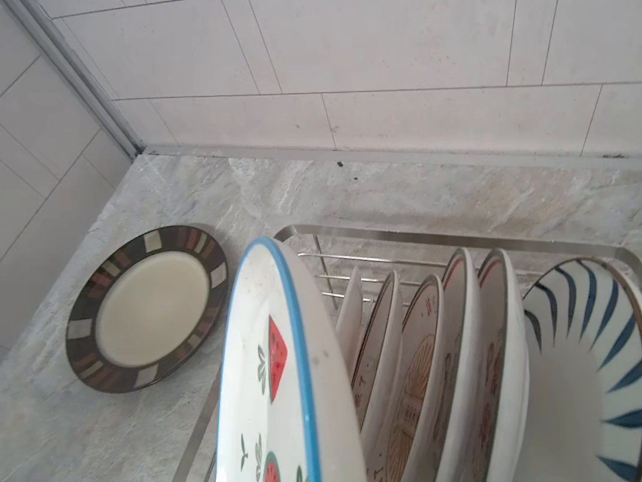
Operator: Depth check: which is nearer the camera, the white watermelon plate at 261,419 or point 376,207?
[1] point 376,207 [2] the white watermelon plate at 261,419
Robot: 2
Operator: Depth check: which is nearer the camera, point 403,95 or point 160,368?
[1] point 403,95 [2] point 160,368
Robot: 2
Operator: Depth check: which is nearer the camera, point 566,275 or point 250,211?
[1] point 250,211 [2] point 566,275
Robot: 2
